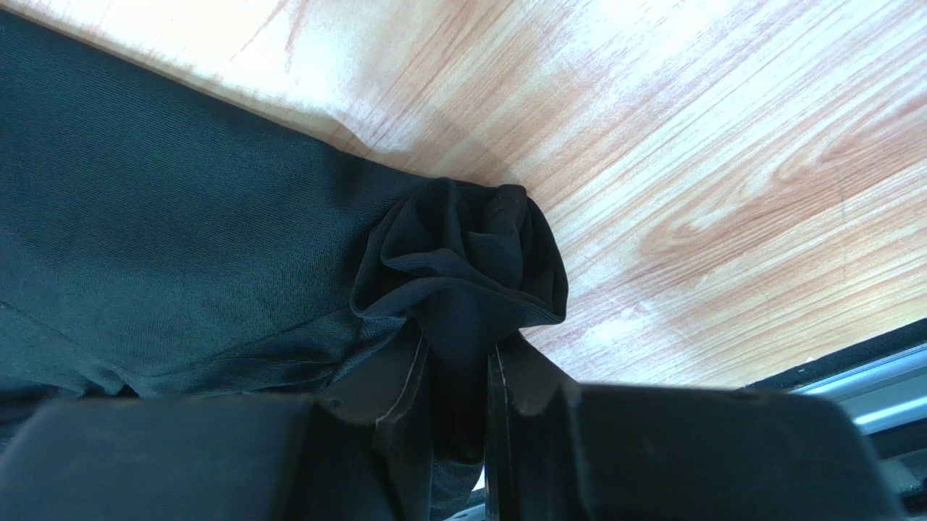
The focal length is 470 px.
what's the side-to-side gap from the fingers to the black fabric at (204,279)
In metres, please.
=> Looks like 0.081 metres to the left.
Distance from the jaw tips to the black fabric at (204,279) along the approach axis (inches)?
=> 0.3 inches or so.
